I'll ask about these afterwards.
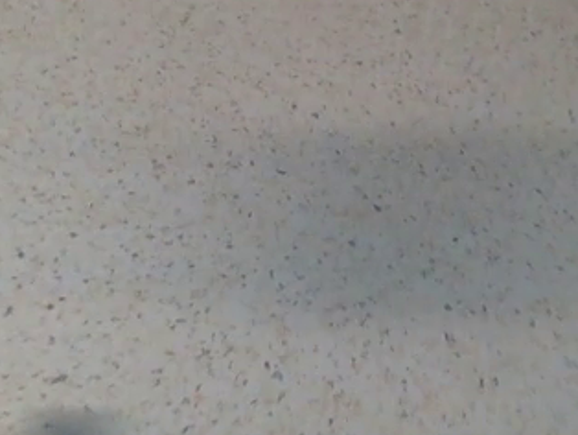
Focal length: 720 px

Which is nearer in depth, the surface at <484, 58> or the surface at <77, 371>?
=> surface at <77, 371>
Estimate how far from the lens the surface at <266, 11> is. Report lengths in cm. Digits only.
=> 47.1
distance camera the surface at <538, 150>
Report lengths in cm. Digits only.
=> 40.9
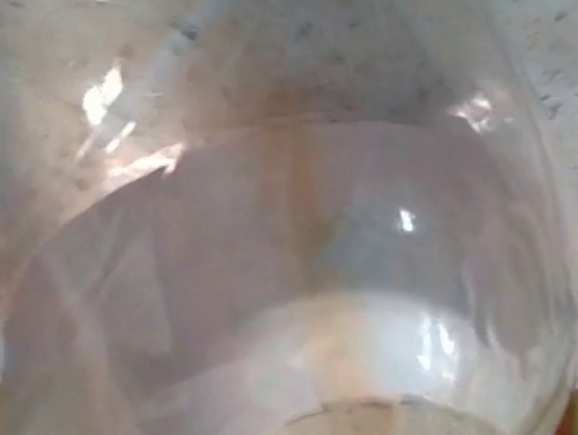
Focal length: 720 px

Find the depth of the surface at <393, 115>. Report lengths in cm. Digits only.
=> 13.1
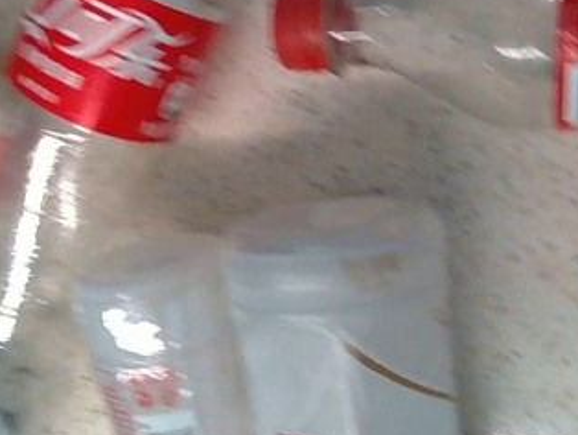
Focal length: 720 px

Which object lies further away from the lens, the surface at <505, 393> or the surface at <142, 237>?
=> surface at <142, 237>
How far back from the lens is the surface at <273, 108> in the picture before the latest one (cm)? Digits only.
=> 13.0
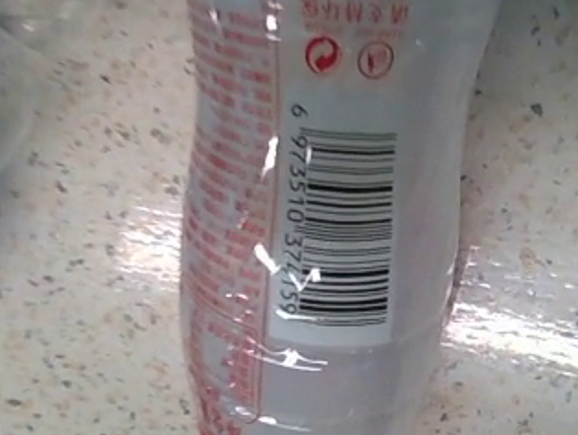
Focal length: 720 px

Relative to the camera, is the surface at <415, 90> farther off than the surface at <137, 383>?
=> No
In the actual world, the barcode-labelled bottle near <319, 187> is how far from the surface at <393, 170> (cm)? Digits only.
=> 1.2
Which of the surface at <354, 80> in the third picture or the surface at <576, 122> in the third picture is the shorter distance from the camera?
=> surface at <576, 122> in the third picture
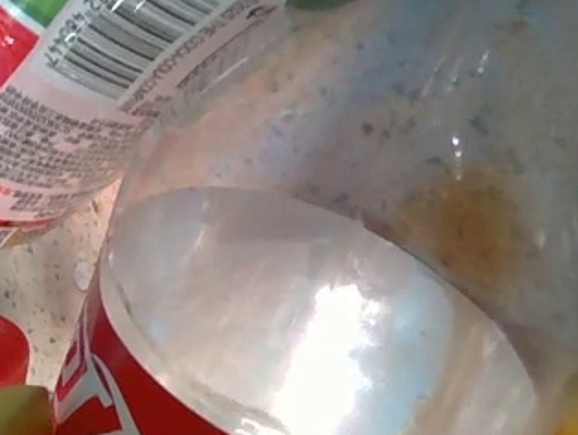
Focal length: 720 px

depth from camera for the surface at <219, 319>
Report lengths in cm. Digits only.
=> 7.3
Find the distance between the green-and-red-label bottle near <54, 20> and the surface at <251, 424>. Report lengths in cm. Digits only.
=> 5.5
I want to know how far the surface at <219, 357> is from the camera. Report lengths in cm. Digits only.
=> 7.2
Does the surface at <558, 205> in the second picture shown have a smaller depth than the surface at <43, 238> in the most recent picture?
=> Yes
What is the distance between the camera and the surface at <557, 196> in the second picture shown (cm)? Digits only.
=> 13.9
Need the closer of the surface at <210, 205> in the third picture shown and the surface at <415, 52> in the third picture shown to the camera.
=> surface at <415, 52> in the third picture shown
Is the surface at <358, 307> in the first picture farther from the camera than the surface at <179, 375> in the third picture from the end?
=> Yes
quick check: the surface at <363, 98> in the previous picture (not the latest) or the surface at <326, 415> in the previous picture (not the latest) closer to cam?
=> surface at <363, 98> in the previous picture (not the latest)
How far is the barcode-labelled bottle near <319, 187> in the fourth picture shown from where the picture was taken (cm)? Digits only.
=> 11.8
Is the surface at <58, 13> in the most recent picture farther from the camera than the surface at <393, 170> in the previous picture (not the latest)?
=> No
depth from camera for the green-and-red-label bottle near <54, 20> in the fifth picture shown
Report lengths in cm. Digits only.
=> 9.0
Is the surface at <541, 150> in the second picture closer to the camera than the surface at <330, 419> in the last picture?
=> No
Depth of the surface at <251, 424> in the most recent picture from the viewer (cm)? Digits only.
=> 7.0
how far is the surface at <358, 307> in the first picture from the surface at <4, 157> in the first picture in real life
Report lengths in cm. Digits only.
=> 21.5
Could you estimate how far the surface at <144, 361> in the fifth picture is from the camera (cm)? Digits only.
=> 7.4
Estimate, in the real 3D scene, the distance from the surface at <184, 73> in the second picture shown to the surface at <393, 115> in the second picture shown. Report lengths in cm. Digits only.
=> 3.8
